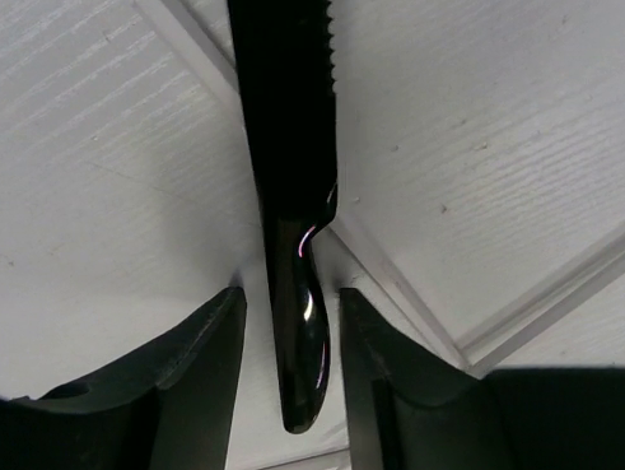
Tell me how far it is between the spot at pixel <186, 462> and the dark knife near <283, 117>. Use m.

0.072m or so.

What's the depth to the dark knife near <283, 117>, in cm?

I'd say 11.1cm.

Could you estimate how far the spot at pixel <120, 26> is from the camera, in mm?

About 101mm from the camera.

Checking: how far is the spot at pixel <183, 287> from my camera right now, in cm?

About 14.4cm.

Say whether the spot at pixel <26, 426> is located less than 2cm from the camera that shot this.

No

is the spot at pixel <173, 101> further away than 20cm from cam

No

